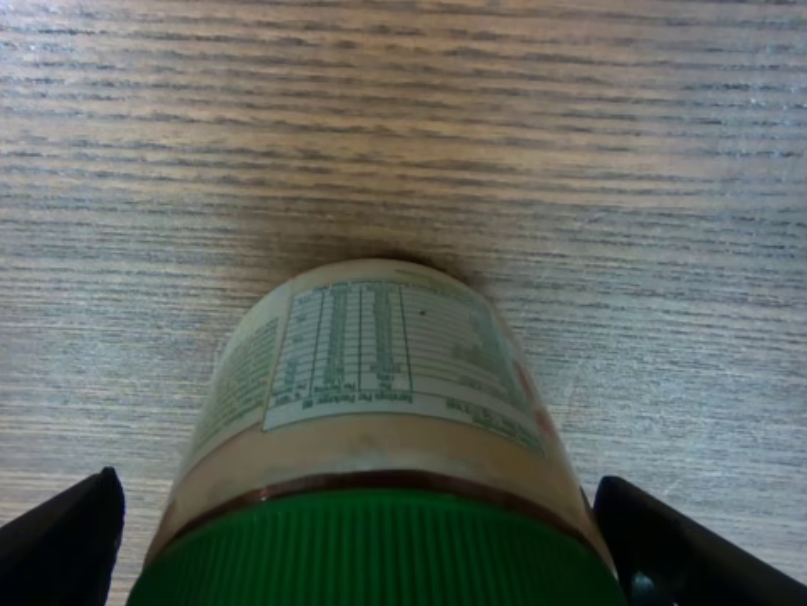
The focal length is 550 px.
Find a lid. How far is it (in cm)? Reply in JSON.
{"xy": [363, 546], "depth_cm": 5.7}
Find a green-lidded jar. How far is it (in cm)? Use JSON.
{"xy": [374, 489], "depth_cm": 6.2}
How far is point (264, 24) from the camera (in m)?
0.092
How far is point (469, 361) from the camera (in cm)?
8.5
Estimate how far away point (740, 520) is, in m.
0.150
